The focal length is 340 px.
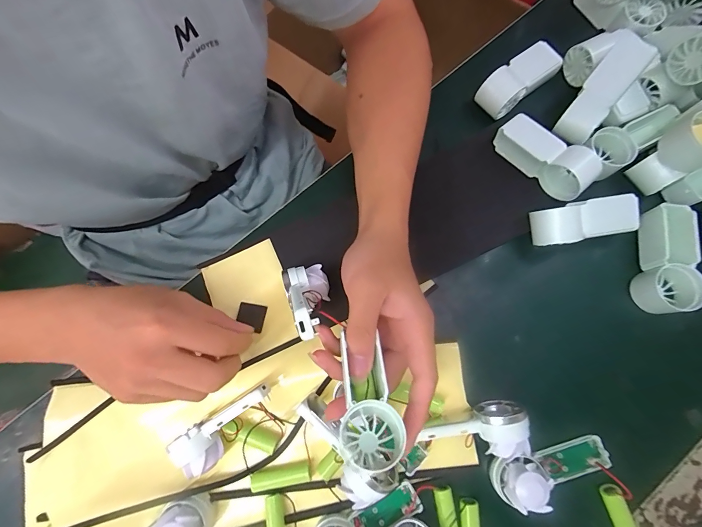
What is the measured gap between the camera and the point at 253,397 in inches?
10.76

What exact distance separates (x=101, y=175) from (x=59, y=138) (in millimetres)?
47

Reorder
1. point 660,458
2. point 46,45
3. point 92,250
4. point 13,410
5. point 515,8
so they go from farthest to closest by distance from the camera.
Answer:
point 13,410
point 515,8
point 92,250
point 660,458
point 46,45

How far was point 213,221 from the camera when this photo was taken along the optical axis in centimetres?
42.3

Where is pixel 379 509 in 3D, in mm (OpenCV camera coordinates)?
(23, 201, 276)

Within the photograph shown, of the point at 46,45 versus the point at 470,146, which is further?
the point at 470,146

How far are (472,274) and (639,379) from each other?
0.541ft

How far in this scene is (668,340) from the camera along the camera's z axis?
0.992ft

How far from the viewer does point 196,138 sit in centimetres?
30.7

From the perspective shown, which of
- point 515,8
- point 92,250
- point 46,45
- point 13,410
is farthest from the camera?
point 13,410

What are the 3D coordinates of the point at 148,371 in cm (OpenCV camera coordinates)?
(-13.4, 7.1, 22.2)

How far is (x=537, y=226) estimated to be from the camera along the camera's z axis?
307 mm

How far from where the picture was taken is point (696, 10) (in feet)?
1.114

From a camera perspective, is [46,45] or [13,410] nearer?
[46,45]

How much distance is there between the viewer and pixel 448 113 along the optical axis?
0.363m

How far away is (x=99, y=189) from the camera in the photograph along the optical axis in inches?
10.90

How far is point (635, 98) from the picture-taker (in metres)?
0.334

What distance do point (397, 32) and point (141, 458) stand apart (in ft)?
1.444

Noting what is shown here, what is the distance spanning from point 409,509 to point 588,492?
146mm

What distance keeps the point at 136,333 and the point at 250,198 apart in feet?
0.803

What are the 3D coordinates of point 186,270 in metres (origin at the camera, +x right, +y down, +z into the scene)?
(-0.211, 0.009, 0.432)

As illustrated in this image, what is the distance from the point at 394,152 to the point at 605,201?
0.194 metres
